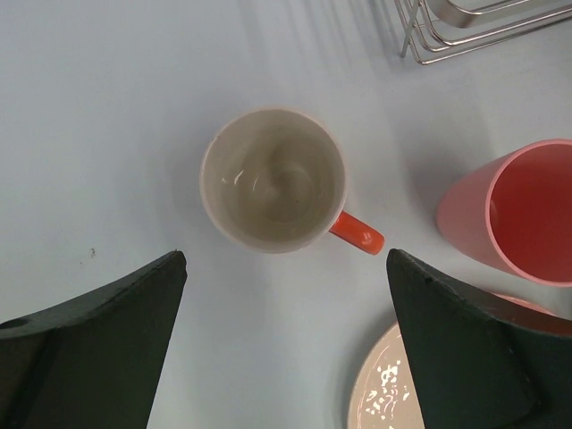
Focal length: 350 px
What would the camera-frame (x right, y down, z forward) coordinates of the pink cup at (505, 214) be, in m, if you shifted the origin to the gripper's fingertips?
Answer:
0.172, -0.020, 0.123
